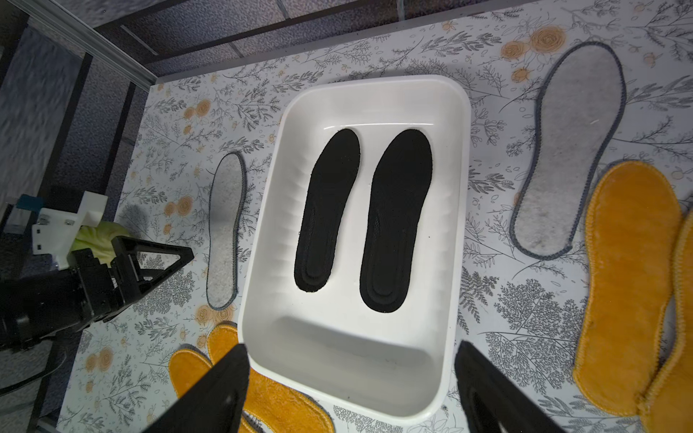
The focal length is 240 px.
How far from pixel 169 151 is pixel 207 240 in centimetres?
23.3

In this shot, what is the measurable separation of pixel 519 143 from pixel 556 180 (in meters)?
0.060

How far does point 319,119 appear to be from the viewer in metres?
0.378

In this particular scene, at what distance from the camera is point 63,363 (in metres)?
0.492

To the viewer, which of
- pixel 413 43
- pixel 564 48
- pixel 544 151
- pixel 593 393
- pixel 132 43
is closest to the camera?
pixel 593 393

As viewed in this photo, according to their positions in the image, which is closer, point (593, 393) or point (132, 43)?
point (593, 393)

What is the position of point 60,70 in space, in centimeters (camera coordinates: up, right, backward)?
(28.4, -59.5, -50.1)

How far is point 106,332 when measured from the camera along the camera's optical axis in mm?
473

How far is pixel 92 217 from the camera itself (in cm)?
27.9

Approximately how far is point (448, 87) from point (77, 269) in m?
0.424

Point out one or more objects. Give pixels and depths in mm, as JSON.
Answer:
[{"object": "white storage box", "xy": [460, 224], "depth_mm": 243}, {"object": "desk", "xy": [524, 300], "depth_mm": 272}, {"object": "black insoles", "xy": [330, 210], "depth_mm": 355}, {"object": "grey felt insole", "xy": [570, 150], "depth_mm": 285}]

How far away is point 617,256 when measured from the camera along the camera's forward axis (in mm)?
248

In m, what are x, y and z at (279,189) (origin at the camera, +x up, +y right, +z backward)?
(0.038, -0.097, -0.342)

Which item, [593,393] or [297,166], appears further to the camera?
[297,166]

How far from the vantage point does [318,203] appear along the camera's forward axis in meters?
0.363

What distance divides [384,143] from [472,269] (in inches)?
7.81

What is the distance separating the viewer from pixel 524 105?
12.46 inches

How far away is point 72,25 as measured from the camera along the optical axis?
49.9 centimetres
